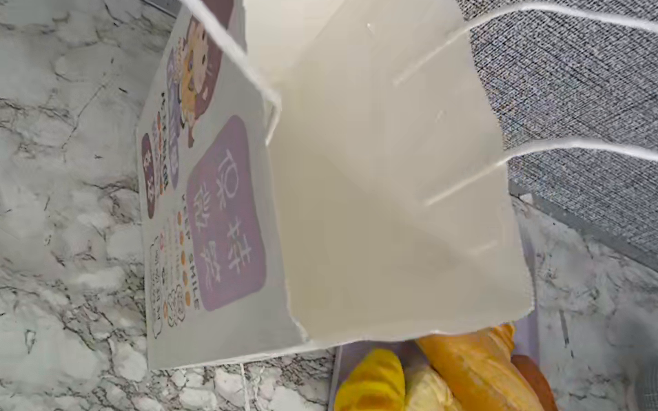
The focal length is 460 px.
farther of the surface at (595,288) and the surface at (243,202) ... the surface at (595,288)
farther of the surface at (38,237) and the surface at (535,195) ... the surface at (535,195)
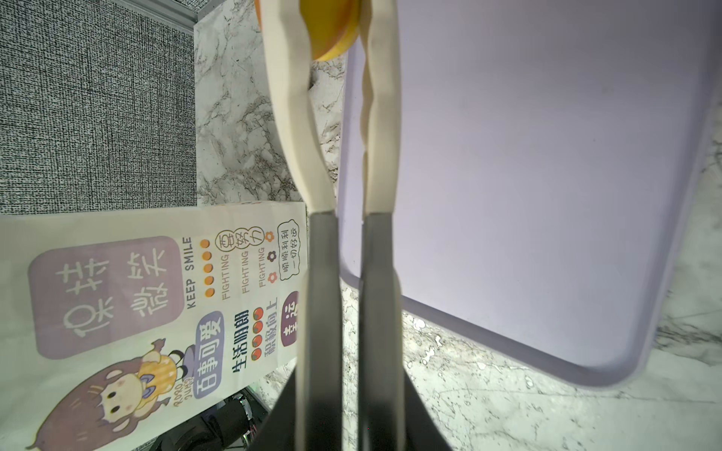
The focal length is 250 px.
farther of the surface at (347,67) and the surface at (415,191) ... the surface at (347,67)
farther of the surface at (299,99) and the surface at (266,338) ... the surface at (266,338)
